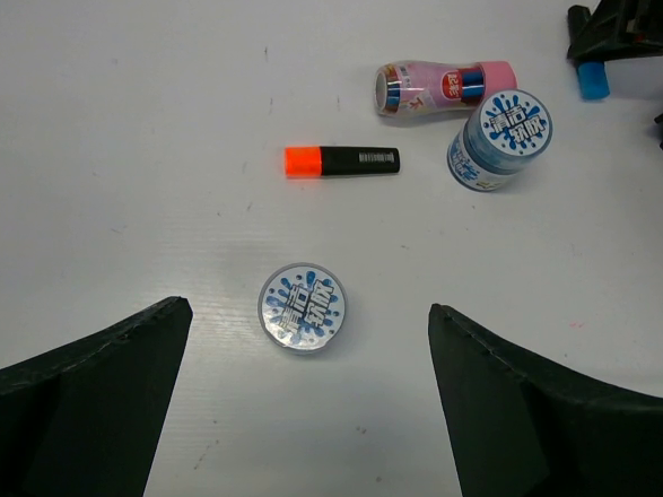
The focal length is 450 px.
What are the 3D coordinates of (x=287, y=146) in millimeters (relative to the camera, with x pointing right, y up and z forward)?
(-41, 94, 411)

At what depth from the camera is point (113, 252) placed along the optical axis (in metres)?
0.372

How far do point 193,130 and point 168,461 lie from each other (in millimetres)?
283

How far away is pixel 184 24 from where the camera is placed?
0.433m

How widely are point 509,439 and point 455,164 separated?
0.350m

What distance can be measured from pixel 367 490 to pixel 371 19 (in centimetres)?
43.8

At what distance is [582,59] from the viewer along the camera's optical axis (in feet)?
1.480

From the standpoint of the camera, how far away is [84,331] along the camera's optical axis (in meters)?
0.354

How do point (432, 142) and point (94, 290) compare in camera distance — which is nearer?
point (94, 290)

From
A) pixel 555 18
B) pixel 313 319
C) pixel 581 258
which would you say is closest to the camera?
pixel 313 319

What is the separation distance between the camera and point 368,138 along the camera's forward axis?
42.1 cm

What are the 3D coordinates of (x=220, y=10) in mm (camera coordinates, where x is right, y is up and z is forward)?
(-109, 235, 440)

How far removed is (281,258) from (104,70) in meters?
0.245

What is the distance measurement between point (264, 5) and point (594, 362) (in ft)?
1.507

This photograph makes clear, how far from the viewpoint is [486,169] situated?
379mm

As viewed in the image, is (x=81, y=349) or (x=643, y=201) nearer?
(x=81, y=349)

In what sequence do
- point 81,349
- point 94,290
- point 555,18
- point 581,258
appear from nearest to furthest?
point 81,349, point 94,290, point 581,258, point 555,18

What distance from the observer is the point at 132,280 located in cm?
36.8

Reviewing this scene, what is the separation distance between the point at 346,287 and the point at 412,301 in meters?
0.059

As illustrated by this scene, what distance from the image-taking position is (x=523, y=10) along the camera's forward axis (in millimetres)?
475

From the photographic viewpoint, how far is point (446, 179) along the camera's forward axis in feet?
1.373

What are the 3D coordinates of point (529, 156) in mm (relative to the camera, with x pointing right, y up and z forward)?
(157, 73, 356)

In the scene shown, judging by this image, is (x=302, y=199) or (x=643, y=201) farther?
(x=643, y=201)
